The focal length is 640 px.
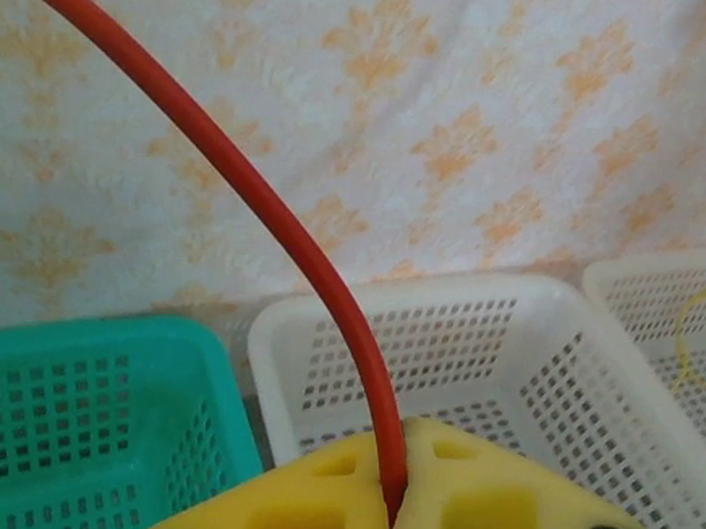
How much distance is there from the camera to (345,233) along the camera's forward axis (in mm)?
390

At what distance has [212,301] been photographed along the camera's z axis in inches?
15.45

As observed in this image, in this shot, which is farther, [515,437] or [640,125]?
[515,437]

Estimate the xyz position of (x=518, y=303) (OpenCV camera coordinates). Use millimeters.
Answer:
(127, 30, 484)

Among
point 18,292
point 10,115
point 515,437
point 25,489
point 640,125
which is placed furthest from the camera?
point 515,437

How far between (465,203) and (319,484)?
349 millimetres

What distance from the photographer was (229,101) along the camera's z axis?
0.291 meters

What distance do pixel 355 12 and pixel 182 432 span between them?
25.3 centimetres

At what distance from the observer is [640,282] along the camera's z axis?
1.795 ft

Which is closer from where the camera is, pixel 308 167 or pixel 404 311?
pixel 308 167

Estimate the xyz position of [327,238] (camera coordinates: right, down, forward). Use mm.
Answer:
(-15, -16, 387)

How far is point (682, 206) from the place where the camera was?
517 mm

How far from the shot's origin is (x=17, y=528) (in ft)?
1.236

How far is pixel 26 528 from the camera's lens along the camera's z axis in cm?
37.8

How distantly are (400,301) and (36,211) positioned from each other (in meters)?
0.230

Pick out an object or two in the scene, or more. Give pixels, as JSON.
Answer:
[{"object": "red cable", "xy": [209, 139]}]

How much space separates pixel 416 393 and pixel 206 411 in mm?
189

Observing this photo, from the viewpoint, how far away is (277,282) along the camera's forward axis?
0.401 meters
